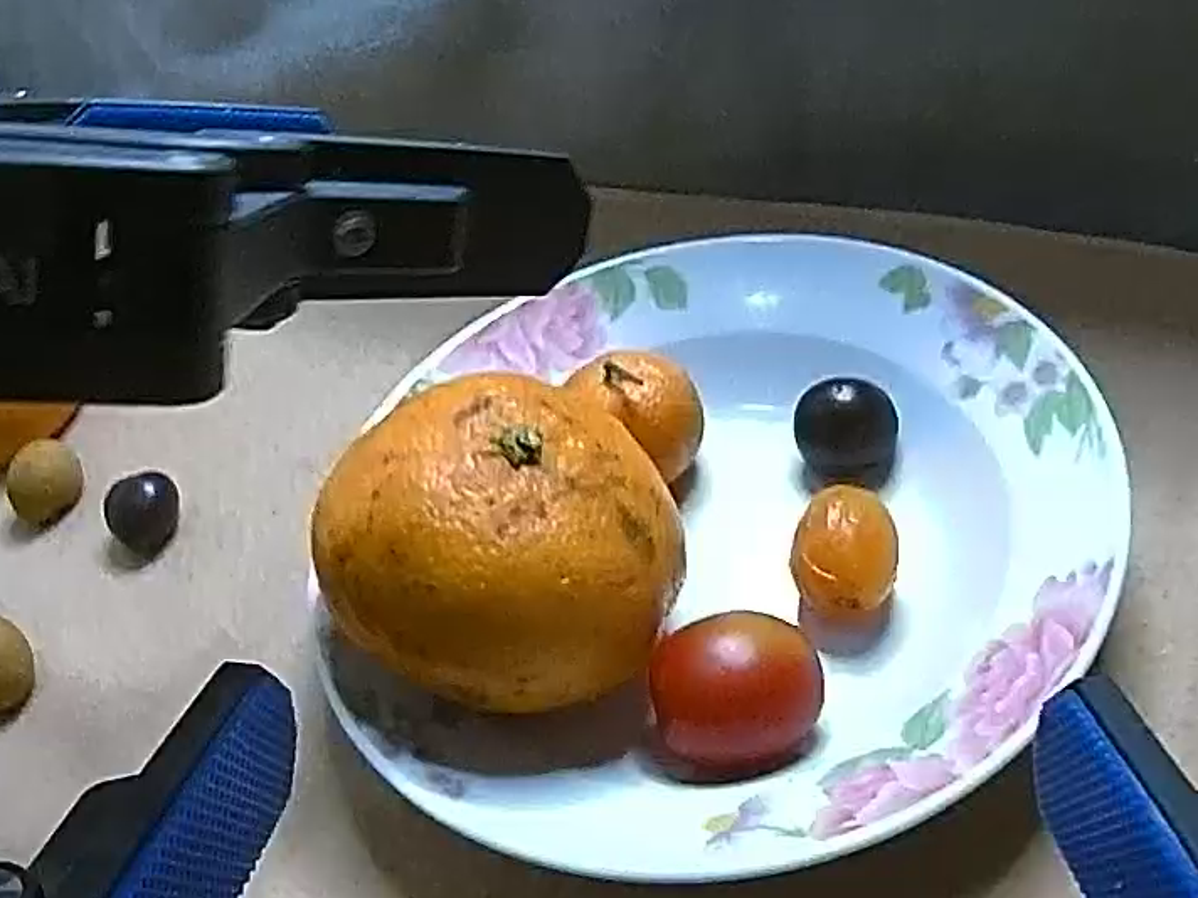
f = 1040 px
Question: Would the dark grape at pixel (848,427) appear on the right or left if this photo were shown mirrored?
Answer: Left

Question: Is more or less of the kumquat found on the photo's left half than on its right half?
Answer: Less

